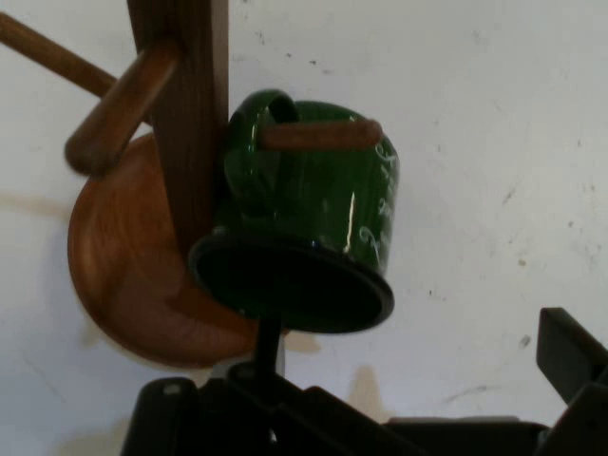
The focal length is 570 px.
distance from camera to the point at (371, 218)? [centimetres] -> 23.4
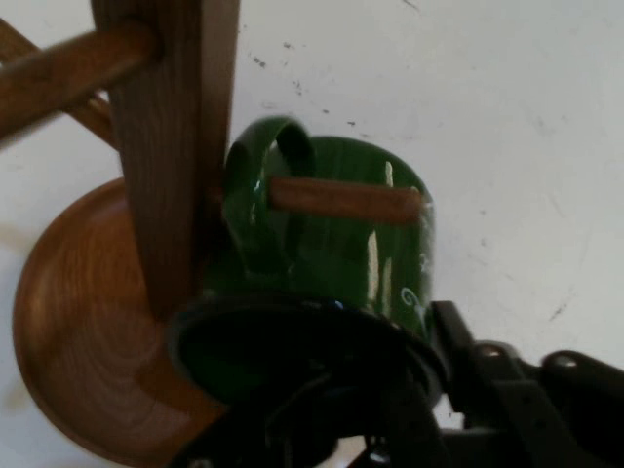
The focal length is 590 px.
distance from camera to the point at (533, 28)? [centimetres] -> 43.8
